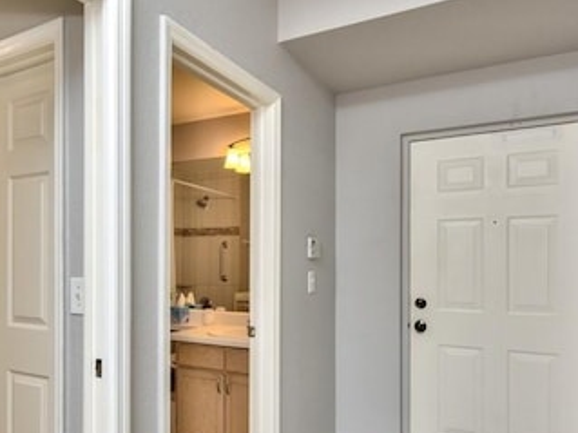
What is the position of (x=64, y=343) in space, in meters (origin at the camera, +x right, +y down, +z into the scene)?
(-0.75, 0.42, 1.50)

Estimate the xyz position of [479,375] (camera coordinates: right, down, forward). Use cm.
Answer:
(106, 92, 281)

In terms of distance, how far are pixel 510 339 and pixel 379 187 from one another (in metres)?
1.13

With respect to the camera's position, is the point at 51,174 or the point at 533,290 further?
the point at 533,290

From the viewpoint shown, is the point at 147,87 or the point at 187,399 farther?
the point at 187,399

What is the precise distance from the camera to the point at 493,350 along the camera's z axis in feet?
9.19

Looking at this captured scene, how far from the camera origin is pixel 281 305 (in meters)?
2.42

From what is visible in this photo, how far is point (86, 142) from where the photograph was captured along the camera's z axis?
4.64ft

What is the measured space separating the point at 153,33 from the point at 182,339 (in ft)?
6.21

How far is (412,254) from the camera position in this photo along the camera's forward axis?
118 inches

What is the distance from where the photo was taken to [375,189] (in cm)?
310

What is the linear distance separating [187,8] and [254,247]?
110 centimetres

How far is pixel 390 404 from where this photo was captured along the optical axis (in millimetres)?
2926

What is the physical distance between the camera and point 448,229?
116 inches

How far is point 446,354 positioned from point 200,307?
1702 millimetres

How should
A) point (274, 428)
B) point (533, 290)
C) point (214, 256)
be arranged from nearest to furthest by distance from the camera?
1. point (274, 428)
2. point (533, 290)
3. point (214, 256)

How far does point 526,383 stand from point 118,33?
2.64 metres

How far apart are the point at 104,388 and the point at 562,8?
7.85 feet

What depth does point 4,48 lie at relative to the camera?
178cm

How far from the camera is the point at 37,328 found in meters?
1.73

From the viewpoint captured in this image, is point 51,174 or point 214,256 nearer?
point 51,174

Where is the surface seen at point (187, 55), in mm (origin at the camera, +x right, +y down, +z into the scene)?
(-380, -581, 1810)

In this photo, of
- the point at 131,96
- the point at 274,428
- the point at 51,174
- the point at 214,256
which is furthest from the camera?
the point at 214,256
